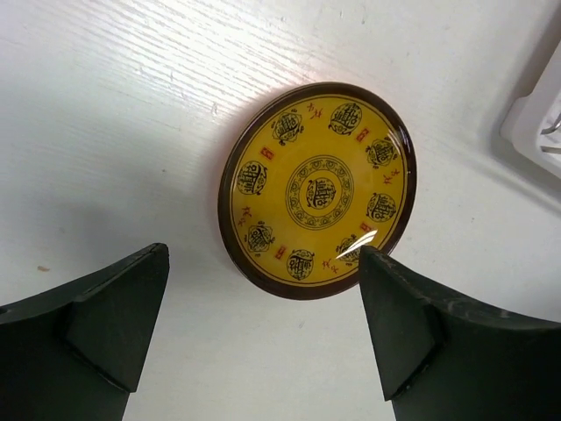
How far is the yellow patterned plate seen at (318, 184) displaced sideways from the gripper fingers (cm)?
right 3.6 cm
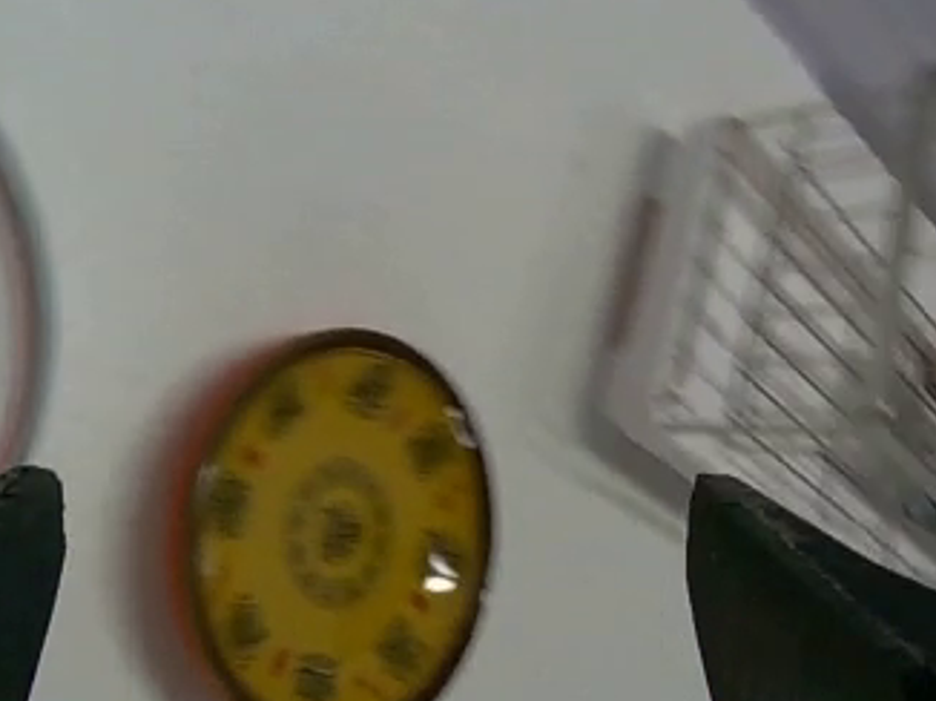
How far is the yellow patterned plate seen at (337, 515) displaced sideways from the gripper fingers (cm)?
left 2.2 cm
